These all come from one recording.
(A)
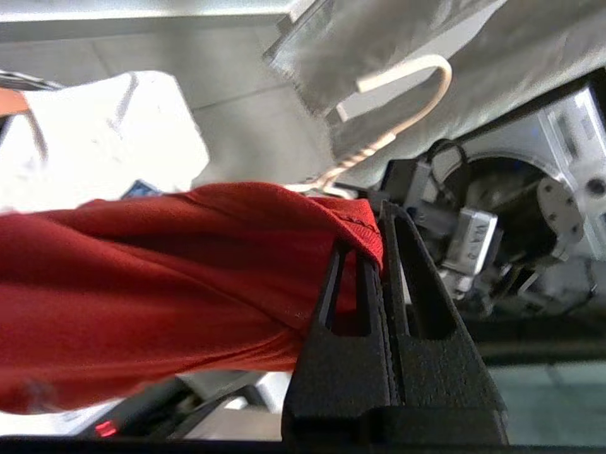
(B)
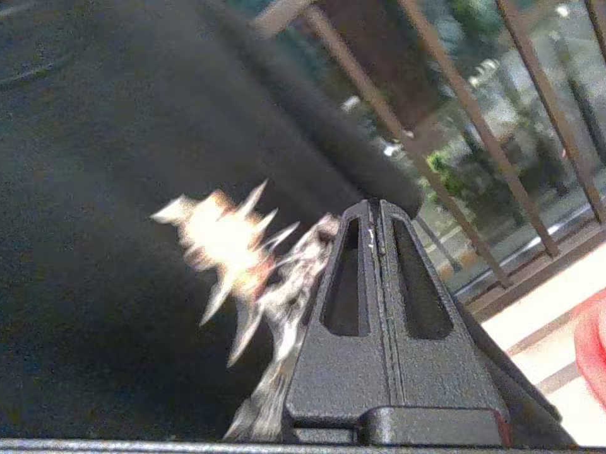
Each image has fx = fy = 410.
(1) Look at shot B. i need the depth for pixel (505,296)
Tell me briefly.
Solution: Looks like 0.97 m.
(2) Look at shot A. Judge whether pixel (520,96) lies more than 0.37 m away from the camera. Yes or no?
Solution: Yes
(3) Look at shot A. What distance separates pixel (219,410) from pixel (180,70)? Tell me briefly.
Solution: They're about 1.01 m apart.
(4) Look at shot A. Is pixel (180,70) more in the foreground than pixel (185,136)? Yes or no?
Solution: No
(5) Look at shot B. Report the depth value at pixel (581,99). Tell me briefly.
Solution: Approximately 0.81 m.
